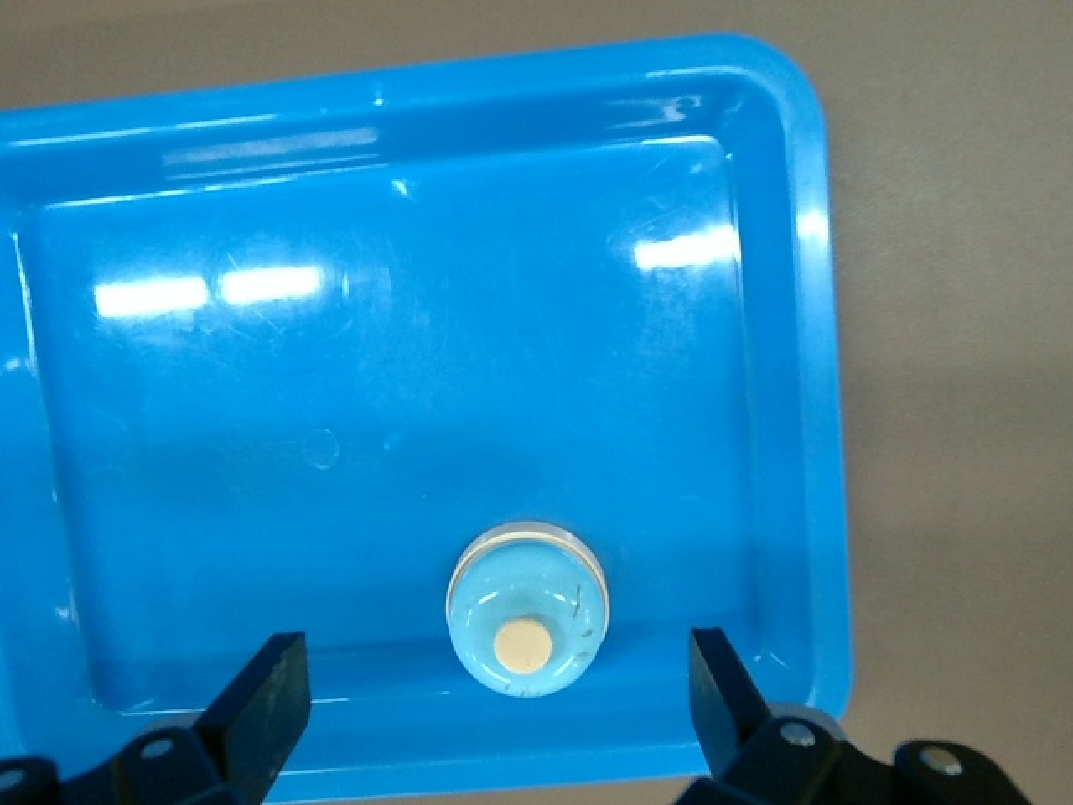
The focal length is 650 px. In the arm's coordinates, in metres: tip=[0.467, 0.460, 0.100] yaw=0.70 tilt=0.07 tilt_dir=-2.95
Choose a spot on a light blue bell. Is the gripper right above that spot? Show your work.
Light blue bell: pixel (522, 609)
Spot straight below the gripper: (520, 551)
Gap right in the image ≈ 0.001 m
Gap up in the image ≈ -0.017 m
Image right, in the arm's axes = (cos(yaw), sin(yaw)) = (cos(0.70), sin(0.70)) = (0.765, 0.644)
Image up, in the arm's axes = (-sin(yaw), cos(yaw)) = (-0.644, 0.765)
Move = gap right · image right + gap up · image up = 0.001 · (0.765, 0.644) + (-0.017) · (-0.644, 0.765) = (0.012, -0.012) m
Target = tip + move = (0.467, 0.460) + (0.012, -0.012) = (0.479, 0.448) m
Length of the move = √(0.012² + (-0.012)²) = 0.017 m
Lined up (within 0.02 m)? 0.017 < 0.02, so yes
